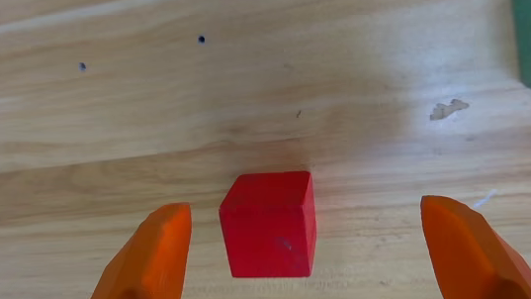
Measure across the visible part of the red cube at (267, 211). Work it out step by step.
True size ≈ 5.4 cm
Edge pixels: (265, 173), (271, 276)
Size in pixels = √((271 − 265)² + (276 − 173)²) = 103 px
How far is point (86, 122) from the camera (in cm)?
21.5
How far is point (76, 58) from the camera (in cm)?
20.1
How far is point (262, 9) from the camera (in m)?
0.18
